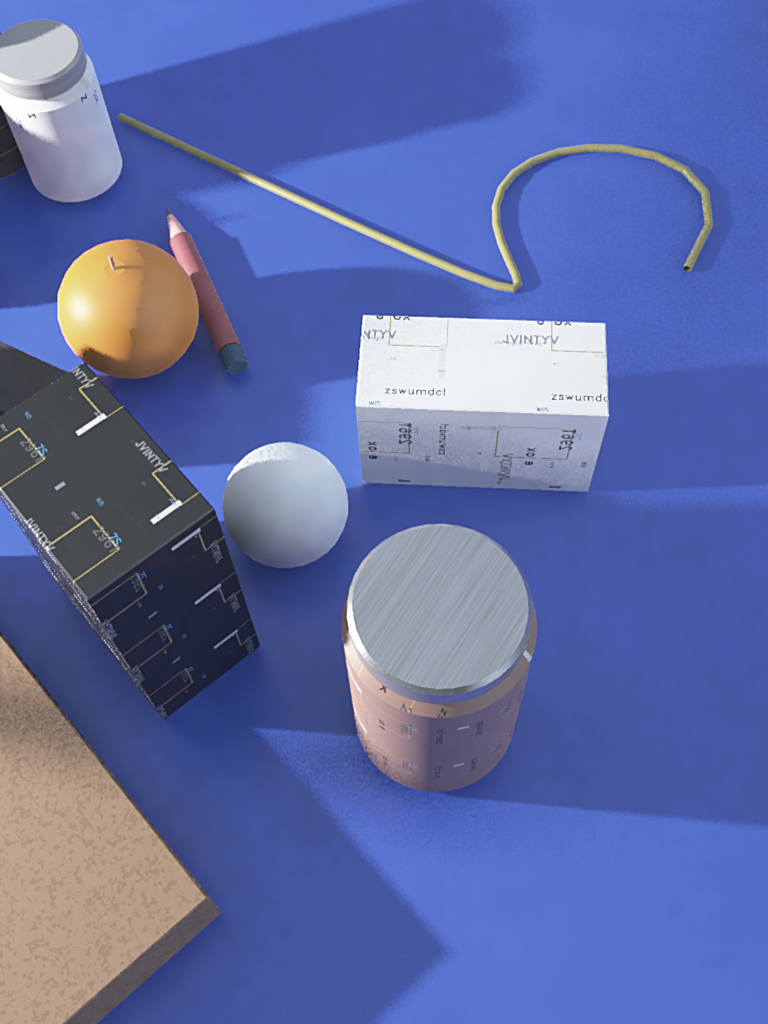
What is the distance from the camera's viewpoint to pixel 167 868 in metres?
0.516

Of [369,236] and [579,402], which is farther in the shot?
[369,236]

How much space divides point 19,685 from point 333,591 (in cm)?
16.9

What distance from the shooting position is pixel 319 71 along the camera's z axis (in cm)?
81.0

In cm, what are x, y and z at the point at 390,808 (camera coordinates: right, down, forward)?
(0.3, 14.7, 56.8)

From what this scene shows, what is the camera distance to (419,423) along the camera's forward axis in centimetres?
59.4

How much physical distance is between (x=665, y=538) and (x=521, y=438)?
0.341 feet

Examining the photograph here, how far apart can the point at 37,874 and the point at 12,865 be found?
0.041ft

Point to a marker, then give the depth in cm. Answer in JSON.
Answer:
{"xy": [207, 299], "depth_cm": 70.0}

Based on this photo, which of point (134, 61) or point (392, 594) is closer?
point (392, 594)

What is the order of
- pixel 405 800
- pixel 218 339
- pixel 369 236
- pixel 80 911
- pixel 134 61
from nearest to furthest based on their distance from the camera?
pixel 80 911 → pixel 405 800 → pixel 218 339 → pixel 369 236 → pixel 134 61

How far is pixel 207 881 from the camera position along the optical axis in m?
0.554

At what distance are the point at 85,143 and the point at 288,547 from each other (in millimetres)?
312

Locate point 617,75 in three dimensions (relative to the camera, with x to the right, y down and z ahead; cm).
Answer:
(16.3, -30.5, 80.1)

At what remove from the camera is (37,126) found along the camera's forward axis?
693mm

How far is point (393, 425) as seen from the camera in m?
0.597

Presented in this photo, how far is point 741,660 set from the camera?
23.58 inches

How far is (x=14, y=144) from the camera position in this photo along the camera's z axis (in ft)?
2.461
